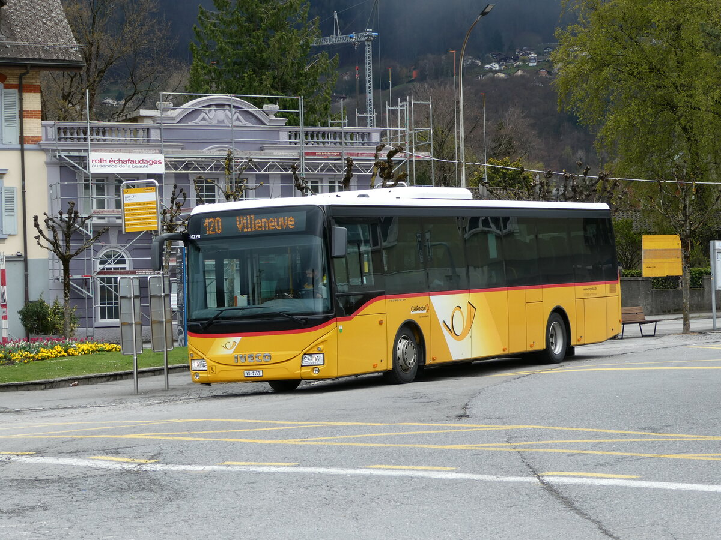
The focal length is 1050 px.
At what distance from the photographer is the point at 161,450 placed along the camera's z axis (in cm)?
1006

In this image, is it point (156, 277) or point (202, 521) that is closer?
point (202, 521)

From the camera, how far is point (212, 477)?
8.59 metres

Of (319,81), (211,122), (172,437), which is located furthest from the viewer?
(319,81)

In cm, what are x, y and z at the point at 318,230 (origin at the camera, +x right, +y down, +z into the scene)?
(-63, -60, 1580)

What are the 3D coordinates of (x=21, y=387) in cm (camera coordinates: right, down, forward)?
(-657, 228, 2028)

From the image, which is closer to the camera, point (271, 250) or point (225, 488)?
point (225, 488)

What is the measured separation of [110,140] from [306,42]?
1069 inches

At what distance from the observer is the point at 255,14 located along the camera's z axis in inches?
2518

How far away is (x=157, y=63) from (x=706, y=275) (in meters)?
36.1

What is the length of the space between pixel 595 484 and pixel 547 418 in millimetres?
3735

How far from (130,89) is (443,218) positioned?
165 ft

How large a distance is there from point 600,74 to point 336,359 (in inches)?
1312

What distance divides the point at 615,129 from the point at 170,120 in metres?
18.9

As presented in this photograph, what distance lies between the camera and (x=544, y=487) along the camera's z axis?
7.86 m

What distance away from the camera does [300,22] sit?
217 ft

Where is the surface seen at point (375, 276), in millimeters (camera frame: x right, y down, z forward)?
(235, 101, 16656)

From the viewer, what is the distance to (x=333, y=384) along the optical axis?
18.8 metres

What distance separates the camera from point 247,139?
4350 cm

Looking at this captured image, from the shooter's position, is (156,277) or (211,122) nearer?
(156,277)

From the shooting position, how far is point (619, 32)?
45938 mm

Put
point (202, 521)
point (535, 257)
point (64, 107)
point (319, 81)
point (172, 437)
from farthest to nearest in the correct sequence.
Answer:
point (319, 81) > point (64, 107) > point (535, 257) > point (172, 437) > point (202, 521)

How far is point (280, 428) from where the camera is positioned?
37.8 feet
